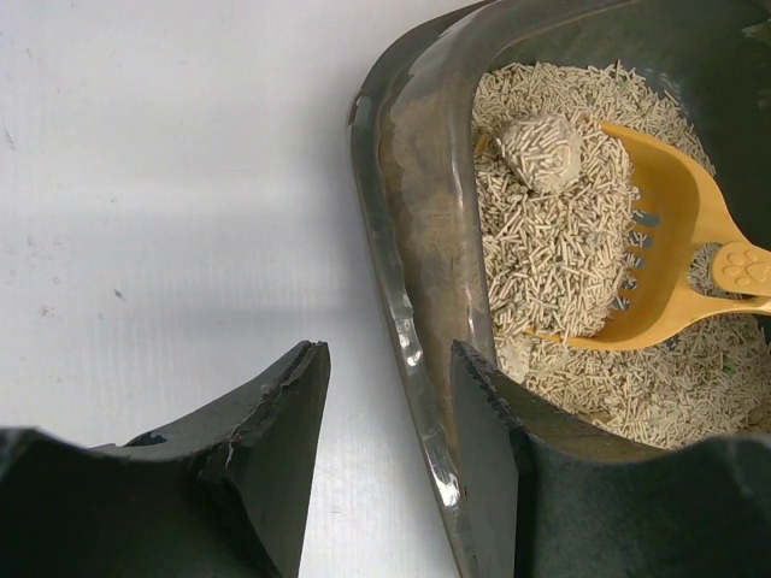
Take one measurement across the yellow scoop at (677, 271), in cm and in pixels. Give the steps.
True span ~ 8.2 cm
Opposite edges: (667, 339), (695, 162)
Span in pixels = sqrt((695 - 667)**2 + (339 - 162)**2) = 179 px
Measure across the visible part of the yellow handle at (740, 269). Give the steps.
True span ~ 2.1 cm
Opposite edges: (740, 242), (740, 293)
Span in pixels = 293 - 242 = 51 px
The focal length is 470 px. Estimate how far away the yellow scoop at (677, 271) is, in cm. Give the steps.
Distance from the camera = focal length * true span / span in pixels = 470 * 8.2 / 179 = 21.5 cm
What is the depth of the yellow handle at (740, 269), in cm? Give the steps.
Distance from the camera = focal length * true span / span in pixels = 470 * 2.1 / 51 = 19.4 cm
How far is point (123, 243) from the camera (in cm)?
23.7
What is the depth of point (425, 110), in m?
0.16
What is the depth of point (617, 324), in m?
0.23
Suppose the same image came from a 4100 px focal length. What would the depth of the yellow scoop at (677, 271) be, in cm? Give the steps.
Distance from the camera = focal length * true span / span in pixels = 4100 * 8.2 / 179 = 187.8 cm
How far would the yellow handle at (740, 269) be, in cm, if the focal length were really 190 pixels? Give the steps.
Distance from the camera = focal length * true span / span in pixels = 190 * 2.1 / 51 = 7.8 cm
